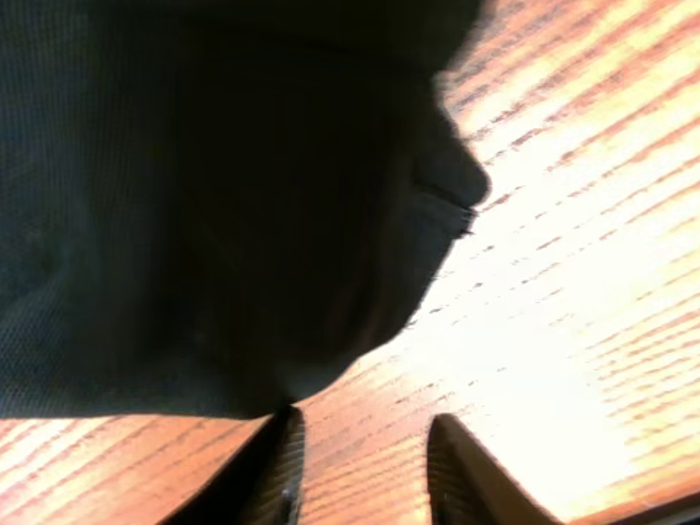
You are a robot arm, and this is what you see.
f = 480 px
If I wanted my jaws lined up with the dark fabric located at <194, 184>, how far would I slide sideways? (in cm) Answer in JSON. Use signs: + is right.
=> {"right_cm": -3.0}
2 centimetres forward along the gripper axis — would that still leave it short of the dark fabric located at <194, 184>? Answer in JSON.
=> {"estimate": false}
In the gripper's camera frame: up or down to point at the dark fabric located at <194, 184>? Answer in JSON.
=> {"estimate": "up"}
